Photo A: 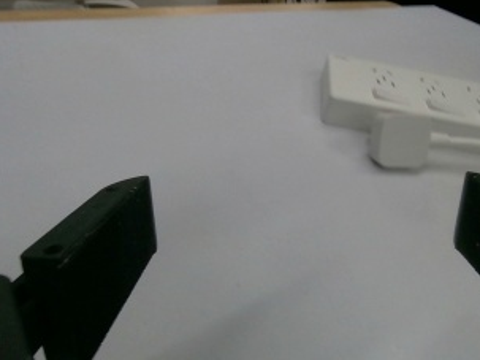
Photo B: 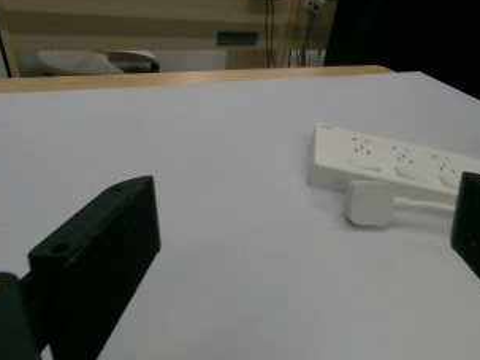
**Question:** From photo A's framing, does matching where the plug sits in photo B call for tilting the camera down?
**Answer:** no

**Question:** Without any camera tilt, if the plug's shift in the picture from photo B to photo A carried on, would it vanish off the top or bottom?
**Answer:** top

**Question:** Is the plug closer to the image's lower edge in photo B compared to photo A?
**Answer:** yes

